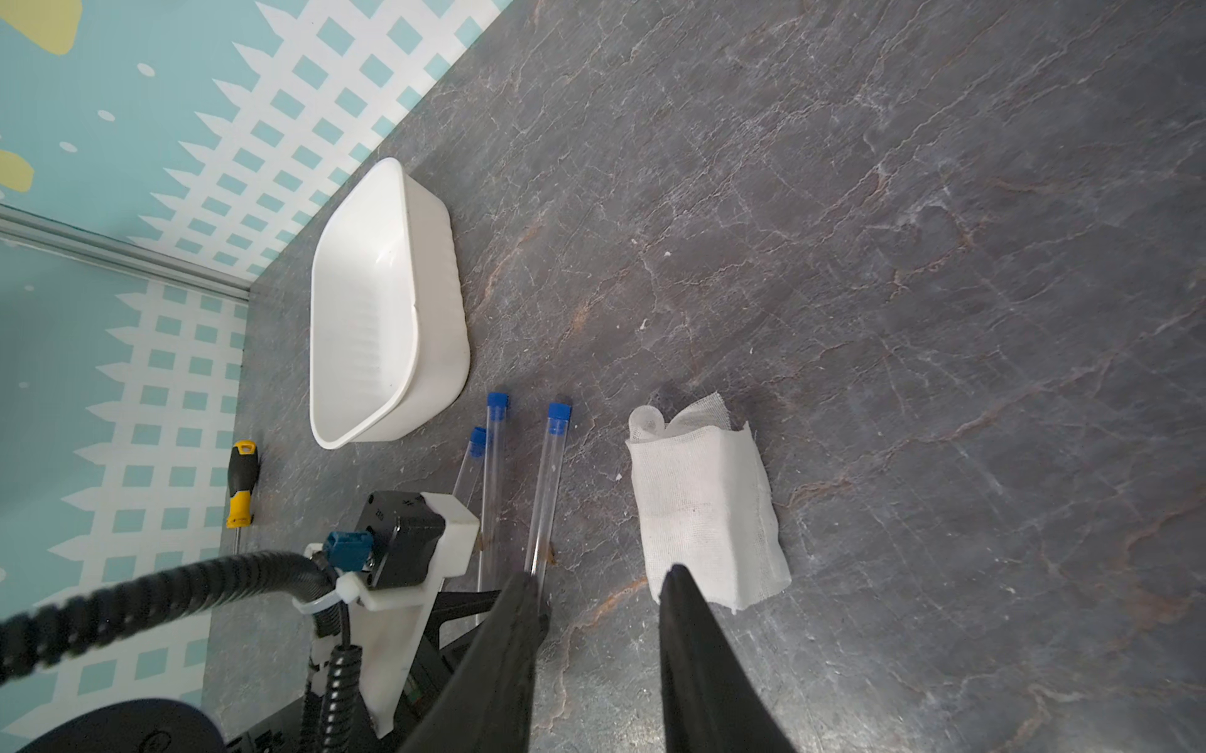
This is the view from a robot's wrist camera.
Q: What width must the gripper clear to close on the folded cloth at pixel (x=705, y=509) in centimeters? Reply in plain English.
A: Edge to edge, the folded cloth at pixel (x=705, y=509) spans 7.0 centimeters.
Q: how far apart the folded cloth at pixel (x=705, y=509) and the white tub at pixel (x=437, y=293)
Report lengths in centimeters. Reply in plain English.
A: The 3D distance between the folded cloth at pixel (x=705, y=509) and the white tub at pixel (x=437, y=293) comes to 27.3 centimeters.
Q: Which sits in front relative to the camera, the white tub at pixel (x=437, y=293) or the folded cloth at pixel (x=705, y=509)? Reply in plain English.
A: Comparing the white tub at pixel (x=437, y=293) with the folded cloth at pixel (x=705, y=509), the nearer to the camera is the folded cloth.
